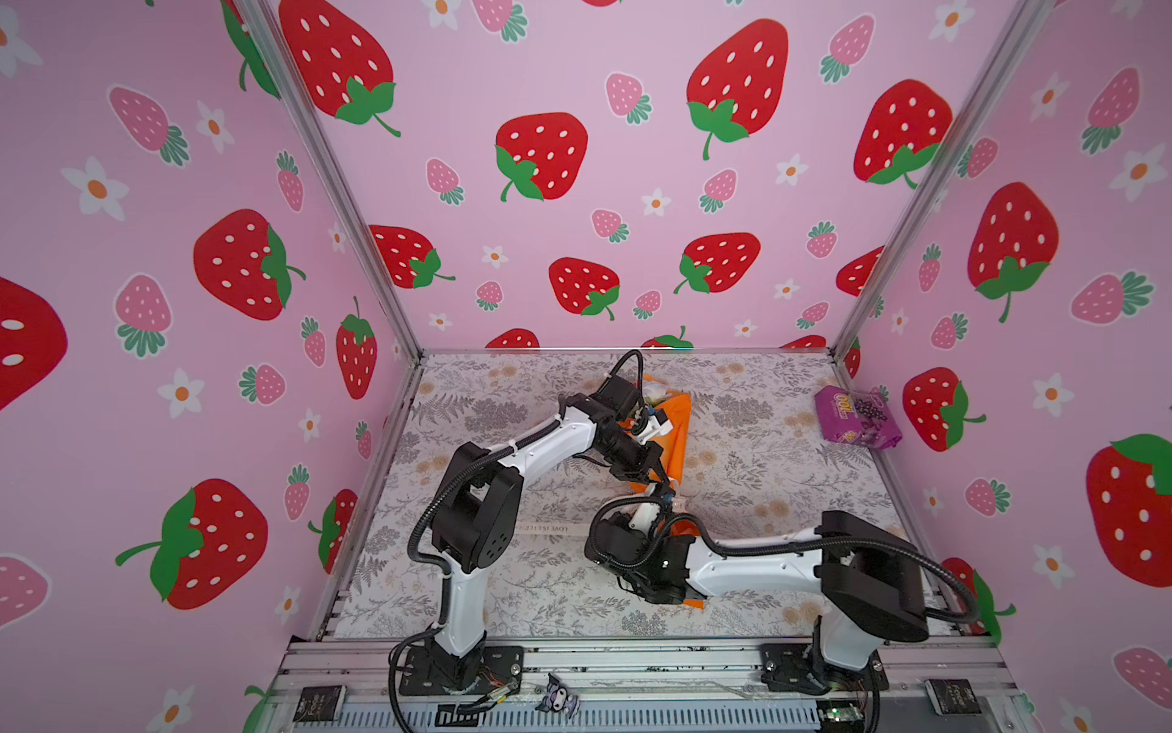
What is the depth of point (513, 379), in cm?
118.1
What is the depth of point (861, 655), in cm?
59.8
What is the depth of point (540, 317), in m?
1.192
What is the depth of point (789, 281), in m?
1.115
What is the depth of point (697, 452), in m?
1.038
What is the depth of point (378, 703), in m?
0.724
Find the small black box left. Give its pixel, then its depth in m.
(315, 703), 0.706 m
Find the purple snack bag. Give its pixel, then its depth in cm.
(856, 418), 102.1 cm
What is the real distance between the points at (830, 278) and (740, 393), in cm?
35.6
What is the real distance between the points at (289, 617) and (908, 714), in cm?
104.3
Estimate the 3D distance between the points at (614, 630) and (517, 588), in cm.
19.8
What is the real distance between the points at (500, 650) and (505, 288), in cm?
80.0
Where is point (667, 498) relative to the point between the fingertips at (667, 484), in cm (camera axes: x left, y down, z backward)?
1.5, 0.2, 10.4
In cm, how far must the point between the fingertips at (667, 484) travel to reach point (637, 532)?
14.4
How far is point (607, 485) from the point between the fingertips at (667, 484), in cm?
17.6
